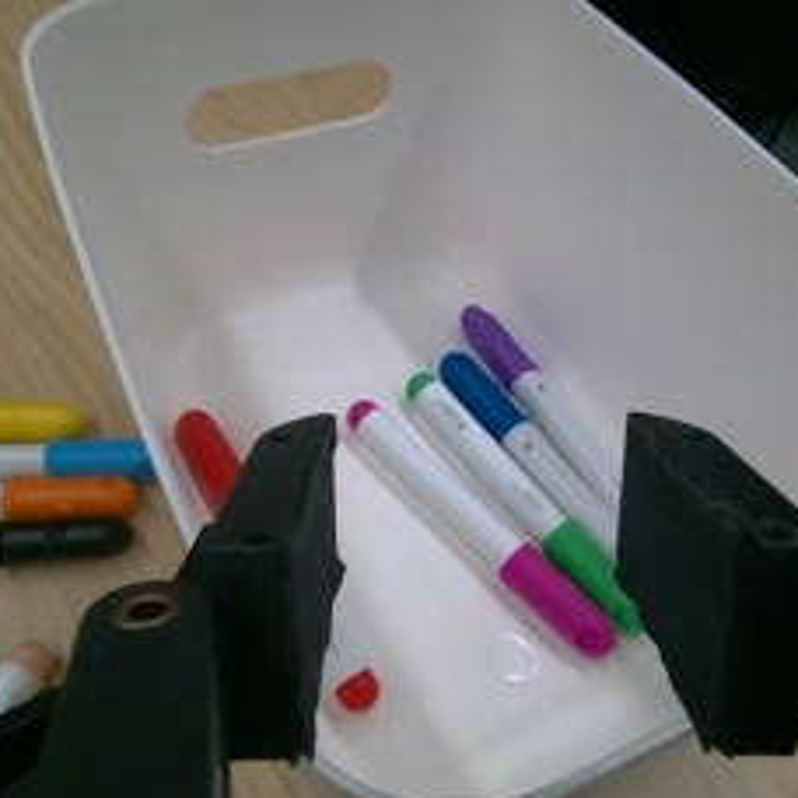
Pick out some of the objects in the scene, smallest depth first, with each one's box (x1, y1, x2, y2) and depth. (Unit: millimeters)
- magenta marker: [346, 399, 616, 658], 282 mm
- red marker: [175, 410, 382, 714], 293 mm
- green marker: [406, 371, 640, 634], 296 mm
- blue marker: [438, 354, 616, 556], 324 mm
- purple marker: [462, 304, 623, 514], 342 mm

